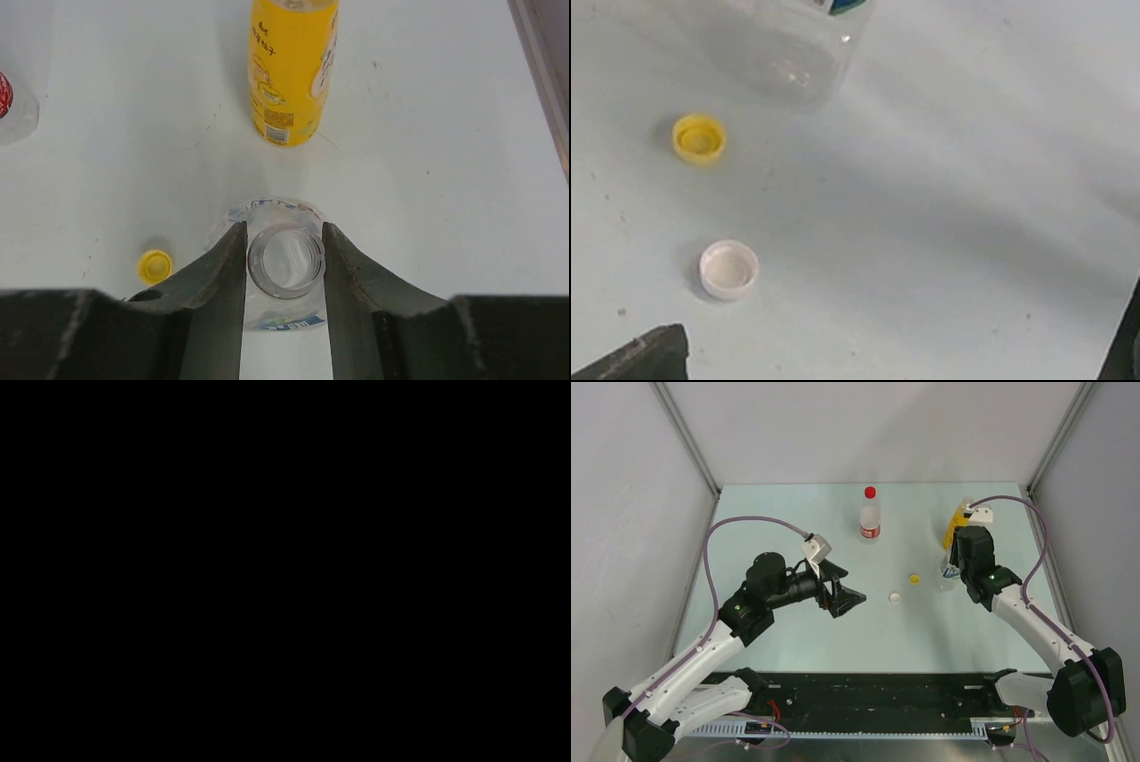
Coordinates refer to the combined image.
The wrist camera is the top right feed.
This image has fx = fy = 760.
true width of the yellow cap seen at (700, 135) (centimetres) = 3.2
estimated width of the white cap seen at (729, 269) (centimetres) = 3.3
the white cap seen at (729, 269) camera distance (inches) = 16.8
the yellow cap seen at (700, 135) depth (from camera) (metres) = 0.462
